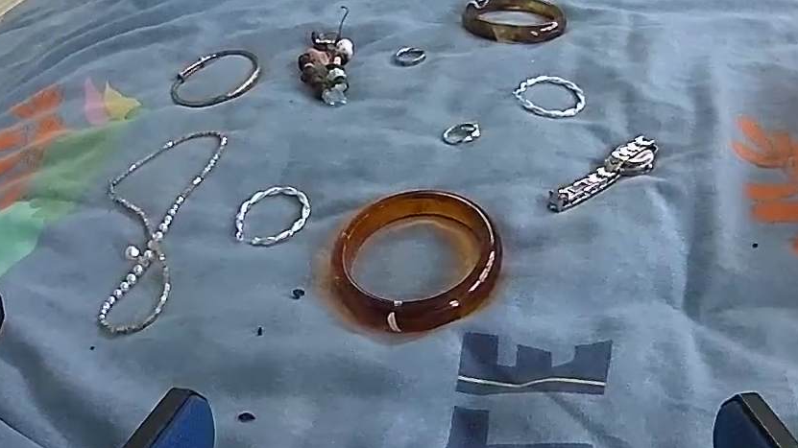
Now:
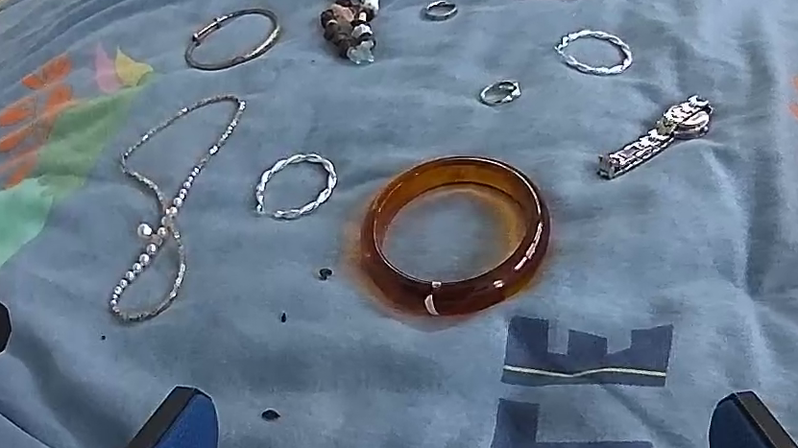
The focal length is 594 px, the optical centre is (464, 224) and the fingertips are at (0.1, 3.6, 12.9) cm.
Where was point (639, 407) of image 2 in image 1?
[580, 413]
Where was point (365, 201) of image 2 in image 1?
[335, 230]
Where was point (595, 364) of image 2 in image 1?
[541, 374]
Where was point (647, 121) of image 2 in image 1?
[595, 159]
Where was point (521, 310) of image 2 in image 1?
[474, 327]
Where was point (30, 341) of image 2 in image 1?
[22, 348]
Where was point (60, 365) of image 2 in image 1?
[53, 371]
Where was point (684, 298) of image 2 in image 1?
[623, 318]
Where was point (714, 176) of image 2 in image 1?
[656, 209]
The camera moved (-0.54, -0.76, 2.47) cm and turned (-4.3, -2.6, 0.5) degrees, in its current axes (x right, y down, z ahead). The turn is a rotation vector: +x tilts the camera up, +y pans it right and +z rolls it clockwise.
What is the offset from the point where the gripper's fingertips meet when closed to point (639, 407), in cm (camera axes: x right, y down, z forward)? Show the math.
Same point in image 1: (580, 413)
Lens distortion: large, but it has little effect on this depth
With the camera's turn undone = (580, 413) rotated by (4.3, 2.6, -0.5) degrees = (607, 365)
Parallax in y = 365 - 407 = -42 px
Pixels from centre = 365 - 224 = 141 px
Depth = (focal length * move down - pixels from centre * move ahead) / parallax = (594 * (-0.76) - 141 * 2.47) / (-42) = (-451.44 - 348.27) / (-42) = -799.71 / (-42) = 19.0 cm
Right of the camera: about 6.0 cm
Down from the camera: about 6.3 cm
From the fingertips = (right, down, depth) - fingertips = (6.0, 6.3, 19.0) - (0.1, 3.6, 12.9) = (5.9, 2.7, 6.1) cm
Between the fingers? no
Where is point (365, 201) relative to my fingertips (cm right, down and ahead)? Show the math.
Same point in image 1: (335, 230)
Lens distortion: small
With the camera's turn undone = (335, 230) rotated by (4.3, 2.6, -0.5) degrees = (363, 187)
Parallax in y = 187 - 201 = -14 px
Pixels from centre = 187 - 224 = -37 px
Depth = (focal length * move down - pixels from centre * move ahead) / parallax = (594 * (-0.76) - (-37) * 2.47) / (-14) = (-451.44 - (-91.39)) / (-14) = -360.05 / (-14) = 25.7 cm
Right of the camera = (x - centre x) * depth / focal length = (365 - 464) * 25.7 / 594 = -4.3 cm
Down from the camera = (y - centre y) * depth / focal length = (201 - 224) * 25.7 / 594 = -1.0 cm
From the fingertips = (right, down, depth) - fingertips = (-4.3, -1.0, 25.7) - (0.1, 3.6, 12.9) = (-4.4, -4.6, 12.8) cm
Between the fingers? no
